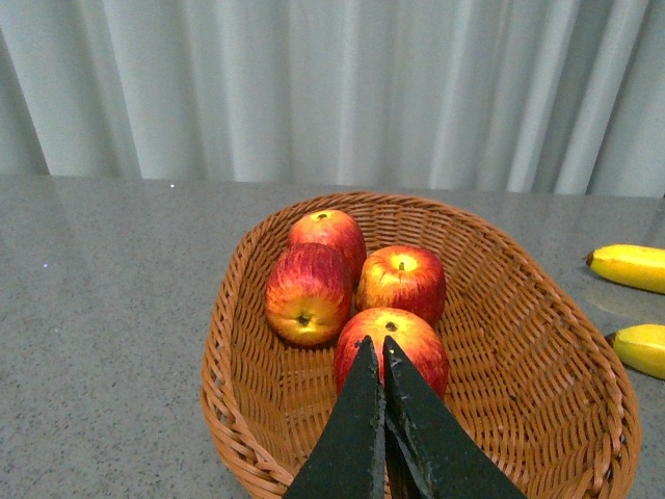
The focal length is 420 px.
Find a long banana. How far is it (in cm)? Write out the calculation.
Pixel: (634, 265)
Endpoints: (624, 284), (629, 244)
Apparent size = √((629 - 624)² + (284 - 244)²) = 40 px
True size ≈ 4.0 cm
Depth = focal length · true size / apparent size = 420 · 4.0 / 40 = 42.0 cm
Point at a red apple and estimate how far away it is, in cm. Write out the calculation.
Pixel: (402, 278)
Endpoints: (362, 272), (445, 290)
Apparent size = √((445 - 362)² + (290 - 272)²) = 85 px
True size ≈ 6.2 cm
Depth = focal length · true size / apparent size = 420 · 6.2 / 85 = 30.6 cm
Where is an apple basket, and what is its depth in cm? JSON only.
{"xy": [541, 394], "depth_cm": 25.6}
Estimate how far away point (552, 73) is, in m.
0.542
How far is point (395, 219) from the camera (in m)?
0.427
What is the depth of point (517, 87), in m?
0.574
